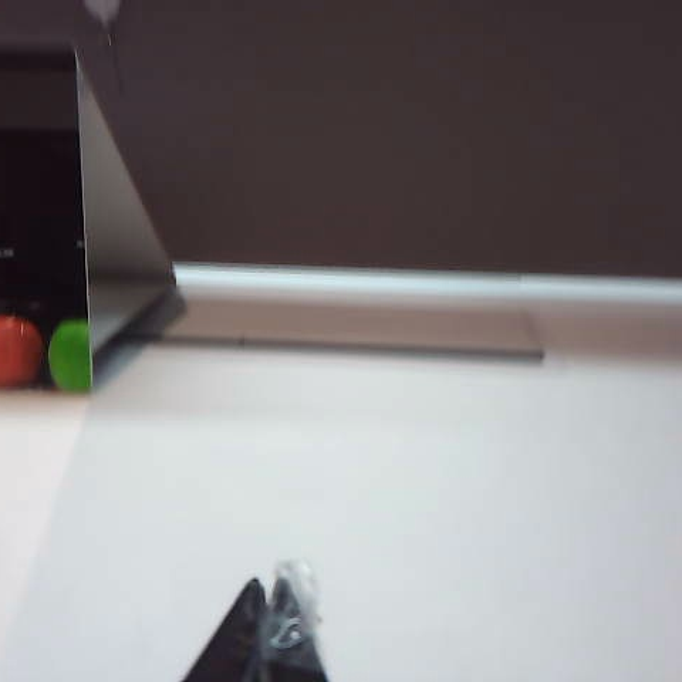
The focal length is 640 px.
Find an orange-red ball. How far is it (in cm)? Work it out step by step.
Location: (3, 347)
Edge pixels: (2, 316), (2, 387)
Size in the image = 387 − 316 = 71 px
Real size ≈ 5.2 cm
Depth = focal length × real size ÷ size in the image = 640 × 5.2 ÷ 71 = 46.9 cm
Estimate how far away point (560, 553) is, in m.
0.34
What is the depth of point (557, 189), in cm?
58.8
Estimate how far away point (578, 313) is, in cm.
61.2
